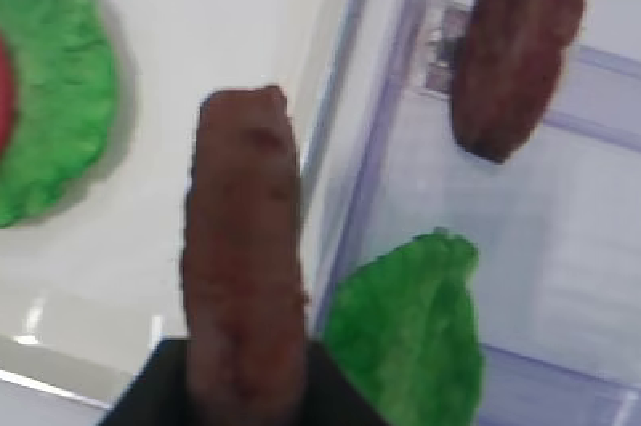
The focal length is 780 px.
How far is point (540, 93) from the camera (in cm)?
22.8
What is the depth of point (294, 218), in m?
0.103
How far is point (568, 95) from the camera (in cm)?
31.3
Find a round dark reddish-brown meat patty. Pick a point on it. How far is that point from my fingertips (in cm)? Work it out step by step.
Where the fingertips would meet: at (237, 390), depth: about 12.2 cm
Round dark reddish-brown meat patty: at (239, 255), depth: about 9.7 cm
Forward = object depth - fingertip depth = 9.7 - 12.2 = -2.5 cm
Right of the fingertips: about 0.0 cm
Down from the fingertips: about -2.2 cm
Total distance = sqrt(forward^2 + right^2 + down^2) = sqrt((-2.5)^2 + 0.0^2 + (-2.2)^2) = 3.3 cm
